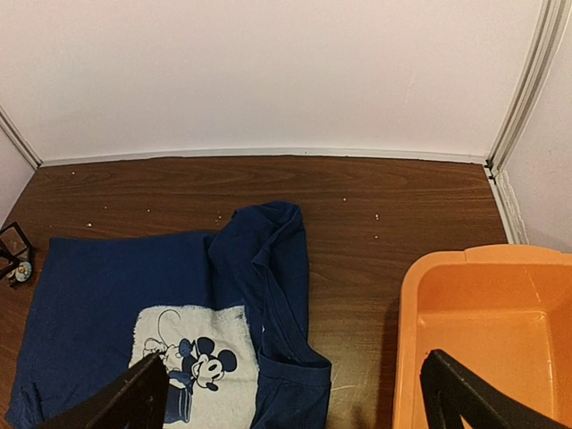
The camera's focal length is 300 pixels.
Counting pixel columns from the left edge, does the orange tub at pixel (x=489, y=304) come before the middle column?
no
Which edge of the photo, left or right, is the orange tub at pixel (x=489, y=304) nearer to?
right
